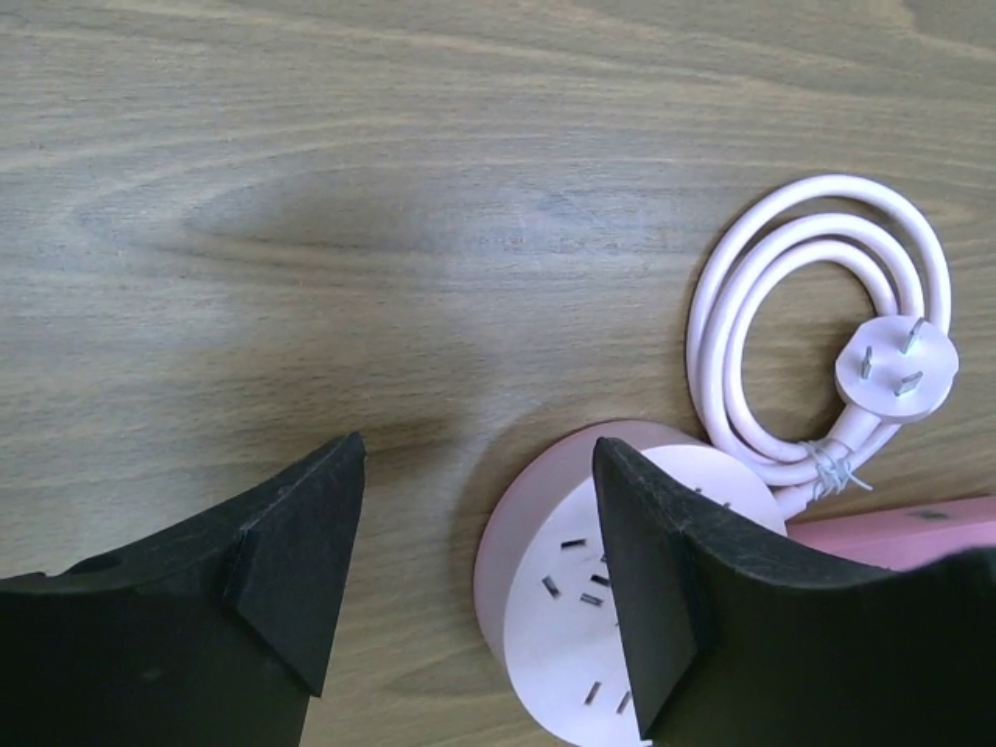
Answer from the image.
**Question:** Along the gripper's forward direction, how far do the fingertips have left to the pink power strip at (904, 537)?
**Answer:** 1.1 cm

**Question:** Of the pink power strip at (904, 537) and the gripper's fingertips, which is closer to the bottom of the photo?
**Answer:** the pink power strip at (904, 537)

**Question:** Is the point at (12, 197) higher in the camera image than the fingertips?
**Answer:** yes

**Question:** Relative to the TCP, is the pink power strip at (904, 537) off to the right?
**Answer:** yes

